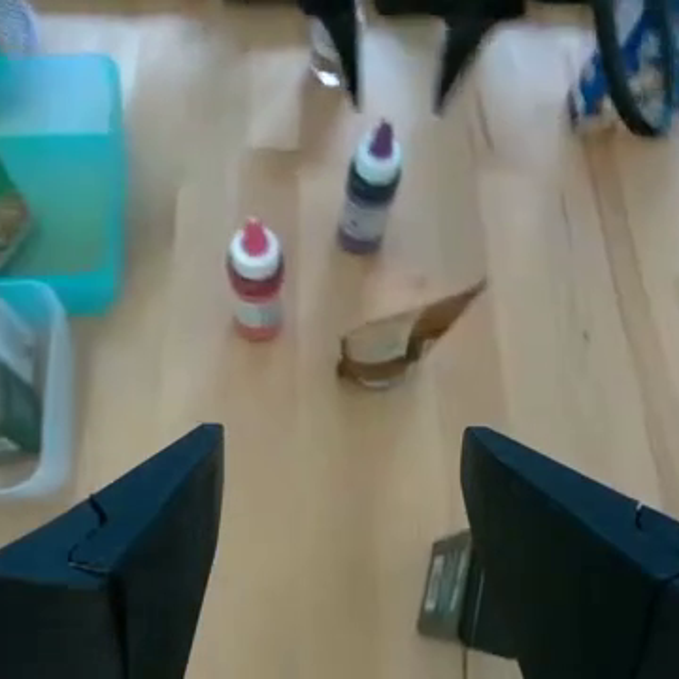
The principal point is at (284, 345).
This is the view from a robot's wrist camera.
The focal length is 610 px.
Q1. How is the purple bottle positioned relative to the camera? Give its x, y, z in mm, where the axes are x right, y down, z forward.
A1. (56, -103, 379)

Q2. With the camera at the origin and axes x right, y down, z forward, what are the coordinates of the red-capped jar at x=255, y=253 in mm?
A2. (-16, -51, 343)

